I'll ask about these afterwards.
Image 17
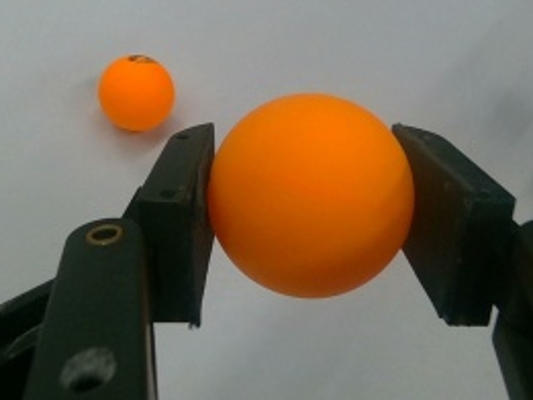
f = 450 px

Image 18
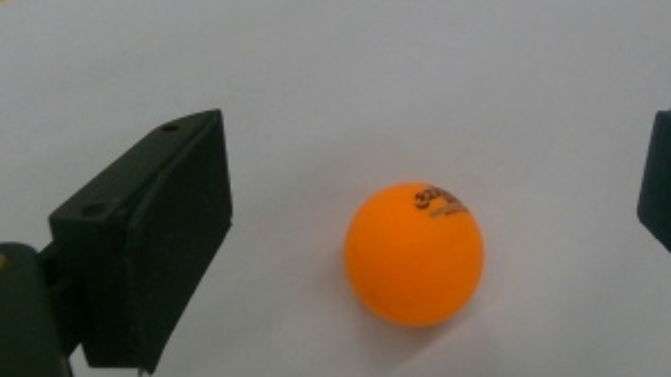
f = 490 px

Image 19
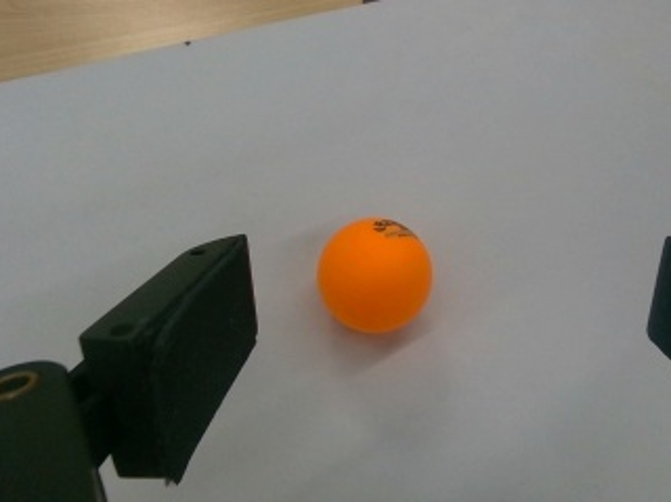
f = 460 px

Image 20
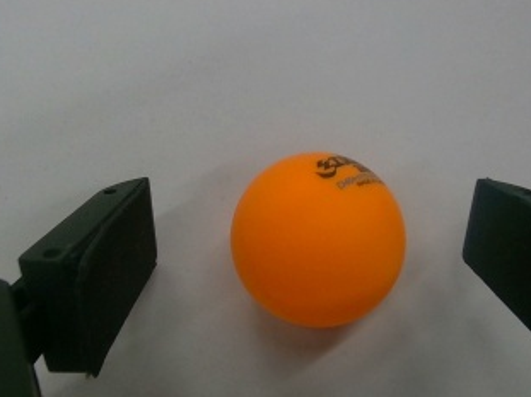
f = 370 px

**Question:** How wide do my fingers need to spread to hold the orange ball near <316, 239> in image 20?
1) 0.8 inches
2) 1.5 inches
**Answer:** 2

